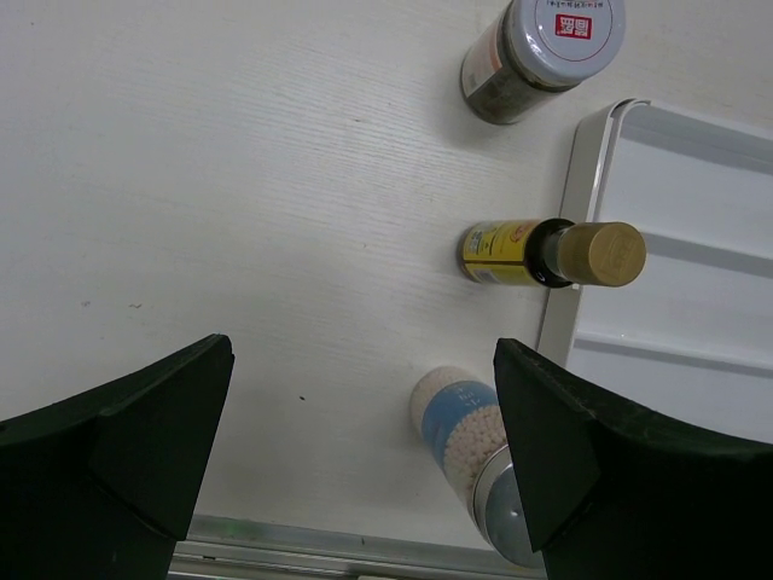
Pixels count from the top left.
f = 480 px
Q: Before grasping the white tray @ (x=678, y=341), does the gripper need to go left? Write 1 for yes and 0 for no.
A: 0
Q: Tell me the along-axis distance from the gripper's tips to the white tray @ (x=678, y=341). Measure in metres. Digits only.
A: 0.127
